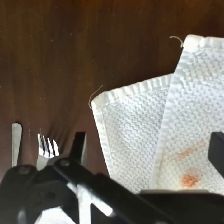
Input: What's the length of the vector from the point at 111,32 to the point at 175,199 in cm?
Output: about 16.2 cm
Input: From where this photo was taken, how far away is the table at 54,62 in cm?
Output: about 23.3 cm
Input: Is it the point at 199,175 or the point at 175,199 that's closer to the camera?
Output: the point at 175,199
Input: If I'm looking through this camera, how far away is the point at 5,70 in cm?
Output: about 24.9 cm
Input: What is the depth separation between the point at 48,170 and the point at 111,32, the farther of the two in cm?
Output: about 9.5 cm
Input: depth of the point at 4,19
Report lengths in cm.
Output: about 23.2 cm
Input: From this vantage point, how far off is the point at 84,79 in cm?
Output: about 23.0 cm
